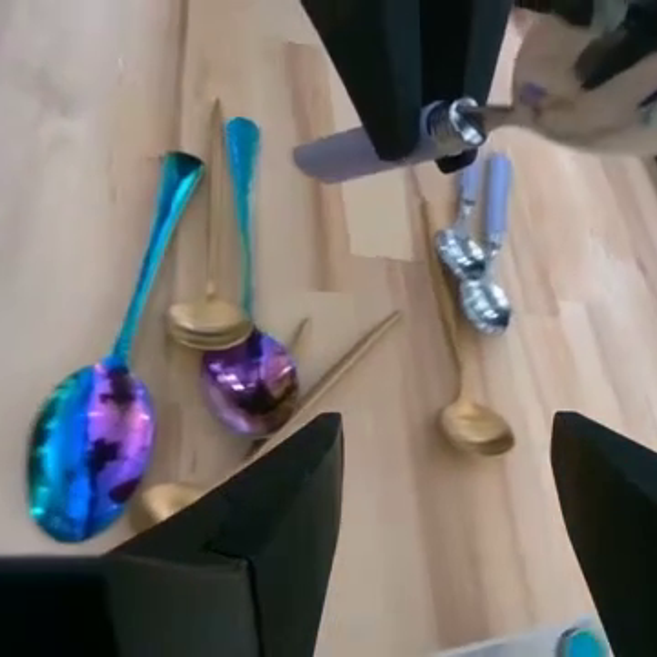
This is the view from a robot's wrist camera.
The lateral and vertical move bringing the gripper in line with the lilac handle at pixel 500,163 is 0.06m to the right and 0.02m up.
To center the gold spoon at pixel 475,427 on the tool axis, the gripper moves 0.03m to the right and 0.09m down.
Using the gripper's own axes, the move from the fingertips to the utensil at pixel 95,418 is 0.13m to the left, 0.06m down and 0.11m forward.
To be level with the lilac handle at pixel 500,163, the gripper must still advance 0.34m.
